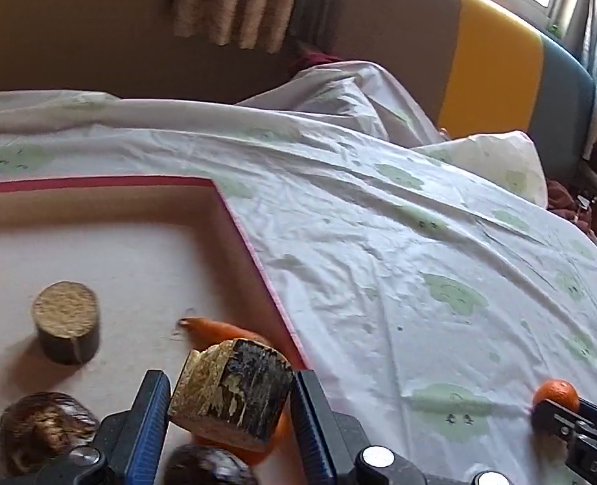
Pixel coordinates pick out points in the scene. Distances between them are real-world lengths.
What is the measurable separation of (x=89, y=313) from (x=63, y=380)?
38mm

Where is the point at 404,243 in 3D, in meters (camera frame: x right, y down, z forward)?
(0.100, 0.000, 0.368)

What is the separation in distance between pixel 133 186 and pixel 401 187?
297 mm

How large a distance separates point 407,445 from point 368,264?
156 mm

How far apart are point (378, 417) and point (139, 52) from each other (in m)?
1.27

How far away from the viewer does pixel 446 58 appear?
3.415ft

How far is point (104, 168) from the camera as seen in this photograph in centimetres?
31.7

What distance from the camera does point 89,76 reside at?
112.5 cm

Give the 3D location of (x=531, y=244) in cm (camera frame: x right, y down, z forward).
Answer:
(31.9, -0.4, 47.7)

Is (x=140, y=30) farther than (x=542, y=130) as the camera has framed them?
No

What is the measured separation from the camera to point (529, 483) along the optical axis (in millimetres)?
199

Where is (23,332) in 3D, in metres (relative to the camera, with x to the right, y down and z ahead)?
(-0.147, 0.048, 0.174)

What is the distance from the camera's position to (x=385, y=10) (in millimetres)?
952

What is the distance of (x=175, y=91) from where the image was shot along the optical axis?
1.21 metres

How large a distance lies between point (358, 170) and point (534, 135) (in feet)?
3.74

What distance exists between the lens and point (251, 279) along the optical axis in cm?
23.9

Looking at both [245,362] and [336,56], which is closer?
[245,362]

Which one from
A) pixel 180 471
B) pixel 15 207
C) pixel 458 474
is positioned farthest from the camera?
pixel 15 207

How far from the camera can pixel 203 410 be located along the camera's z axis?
0.10 m

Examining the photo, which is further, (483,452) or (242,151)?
(242,151)

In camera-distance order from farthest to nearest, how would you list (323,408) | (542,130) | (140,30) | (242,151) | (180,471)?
(542,130) → (140,30) → (242,151) → (180,471) → (323,408)

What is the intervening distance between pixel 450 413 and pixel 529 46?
133.3 centimetres

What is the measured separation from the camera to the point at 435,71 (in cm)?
105.5
